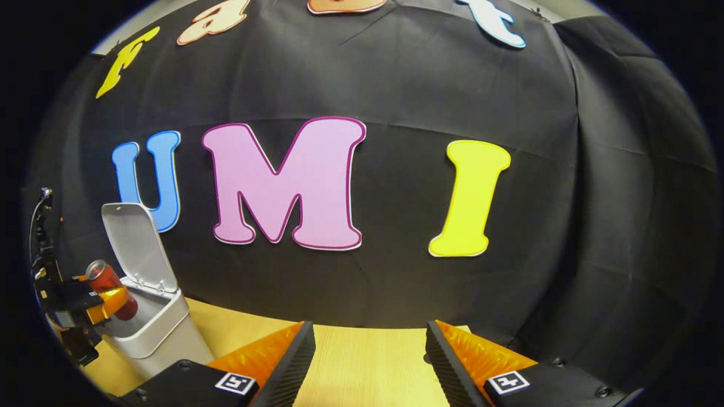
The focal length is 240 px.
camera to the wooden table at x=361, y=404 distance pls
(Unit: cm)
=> 33.1 cm
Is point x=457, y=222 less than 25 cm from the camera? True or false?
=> false
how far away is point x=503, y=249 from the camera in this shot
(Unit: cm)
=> 51.7 cm
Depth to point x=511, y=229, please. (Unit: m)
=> 0.500 m
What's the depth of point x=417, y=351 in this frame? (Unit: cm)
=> 52.0 cm
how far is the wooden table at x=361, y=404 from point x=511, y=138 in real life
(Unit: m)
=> 0.760 m
